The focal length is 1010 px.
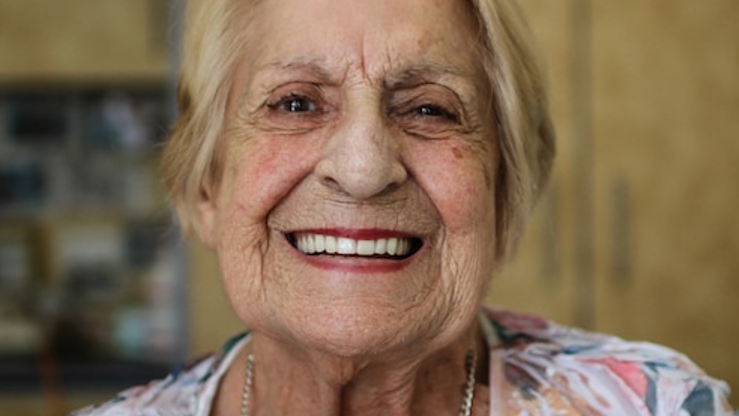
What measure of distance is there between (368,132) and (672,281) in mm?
1892

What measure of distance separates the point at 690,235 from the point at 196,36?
1.87 meters

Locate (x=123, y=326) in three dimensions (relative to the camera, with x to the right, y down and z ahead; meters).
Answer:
(-0.75, 0.36, 3.11)

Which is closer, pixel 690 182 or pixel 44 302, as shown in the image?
pixel 690 182

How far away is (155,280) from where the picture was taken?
3.15 meters

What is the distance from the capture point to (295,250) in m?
1.02

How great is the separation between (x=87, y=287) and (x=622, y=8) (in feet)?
6.05

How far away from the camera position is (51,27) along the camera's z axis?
2.90 metres

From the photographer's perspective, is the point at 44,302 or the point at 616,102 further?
the point at 44,302

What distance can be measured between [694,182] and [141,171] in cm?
171

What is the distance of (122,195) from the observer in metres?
3.28

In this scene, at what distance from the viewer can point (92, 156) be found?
328 cm

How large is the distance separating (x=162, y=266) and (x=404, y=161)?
90.7 inches

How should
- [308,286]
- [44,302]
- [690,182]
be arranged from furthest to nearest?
1. [44,302]
2. [690,182]
3. [308,286]

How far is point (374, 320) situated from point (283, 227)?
14cm

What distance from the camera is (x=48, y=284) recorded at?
3258 mm

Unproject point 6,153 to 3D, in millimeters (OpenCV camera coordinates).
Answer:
(-1153, -171, 3266)

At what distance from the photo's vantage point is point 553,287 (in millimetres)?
2679

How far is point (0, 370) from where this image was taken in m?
2.77

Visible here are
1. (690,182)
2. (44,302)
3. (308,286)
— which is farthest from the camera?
(44,302)

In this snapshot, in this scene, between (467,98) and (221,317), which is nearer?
(467,98)

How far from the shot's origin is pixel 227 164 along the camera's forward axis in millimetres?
1081

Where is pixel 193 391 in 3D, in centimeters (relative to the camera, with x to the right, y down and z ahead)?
(-20, 21, 115)
